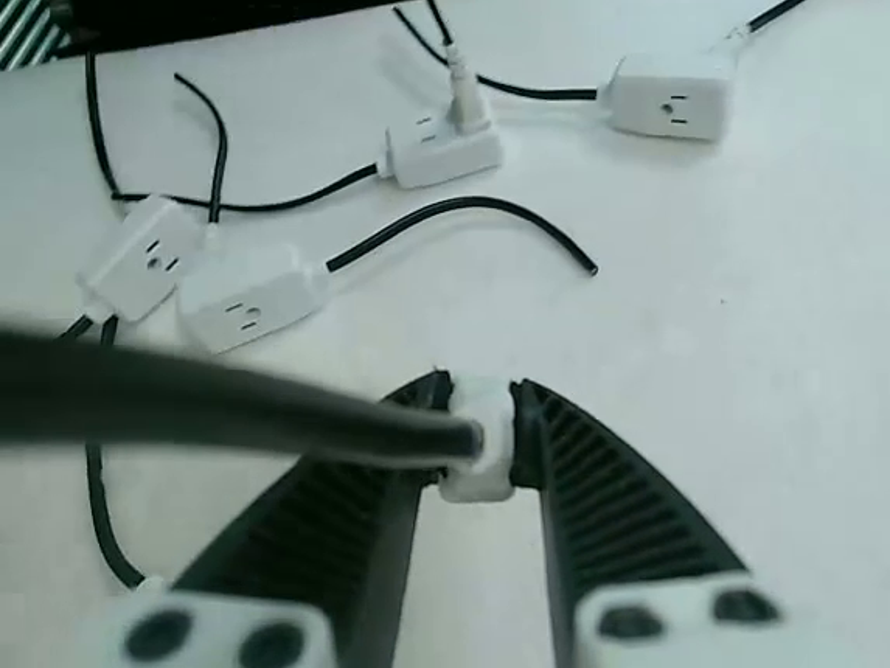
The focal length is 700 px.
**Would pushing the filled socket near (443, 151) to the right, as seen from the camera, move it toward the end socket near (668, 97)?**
Yes.

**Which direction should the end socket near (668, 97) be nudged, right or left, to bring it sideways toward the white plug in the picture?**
Left.

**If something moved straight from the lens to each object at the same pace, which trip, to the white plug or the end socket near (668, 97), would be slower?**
The end socket.

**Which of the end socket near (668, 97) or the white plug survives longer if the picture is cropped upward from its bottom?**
The end socket.

